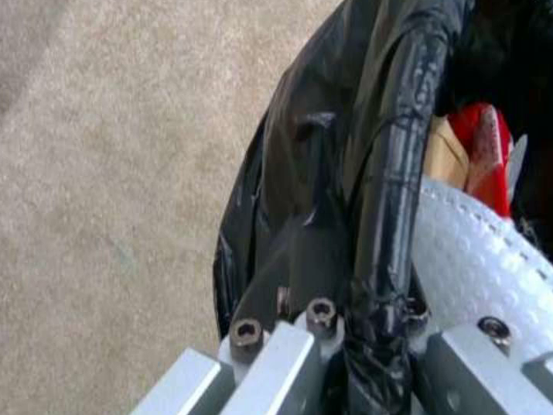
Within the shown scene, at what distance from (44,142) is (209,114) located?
0.692 ft

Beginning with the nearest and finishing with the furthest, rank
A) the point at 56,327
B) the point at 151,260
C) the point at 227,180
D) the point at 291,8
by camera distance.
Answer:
1. the point at 56,327
2. the point at 151,260
3. the point at 227,180
4. the point at 291,8

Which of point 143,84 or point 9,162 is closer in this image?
point 9,162

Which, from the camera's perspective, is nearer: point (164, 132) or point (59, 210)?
point (59, 210)

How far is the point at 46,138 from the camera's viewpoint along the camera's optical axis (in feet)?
1.49

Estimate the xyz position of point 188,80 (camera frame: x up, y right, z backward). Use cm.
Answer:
(14.1, -12.9, -57.6)

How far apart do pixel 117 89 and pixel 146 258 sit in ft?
0.57

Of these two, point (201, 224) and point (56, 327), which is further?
point (201, 224)

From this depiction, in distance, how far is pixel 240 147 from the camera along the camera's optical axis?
581 mm

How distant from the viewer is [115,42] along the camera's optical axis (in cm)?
53.0

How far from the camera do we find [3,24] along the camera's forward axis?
1.527 ft

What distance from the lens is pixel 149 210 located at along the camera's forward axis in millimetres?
490

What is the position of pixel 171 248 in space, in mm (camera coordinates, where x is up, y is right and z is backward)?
(-39, -132, -490)

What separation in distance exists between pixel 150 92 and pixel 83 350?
0.26m

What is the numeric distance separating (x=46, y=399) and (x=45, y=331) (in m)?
0.05

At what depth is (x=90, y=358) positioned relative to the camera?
423 millimetres

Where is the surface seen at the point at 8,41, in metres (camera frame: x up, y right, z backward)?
(0.144, -0.308, -0.464)

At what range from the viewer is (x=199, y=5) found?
0.63 meters

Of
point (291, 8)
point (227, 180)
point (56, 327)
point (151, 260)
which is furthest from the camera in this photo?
point (291, 8)

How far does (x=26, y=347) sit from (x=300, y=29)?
1.899ft

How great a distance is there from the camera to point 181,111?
1.816 feet

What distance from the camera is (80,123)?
1.567ft

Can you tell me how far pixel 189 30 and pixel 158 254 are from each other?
0.909ft
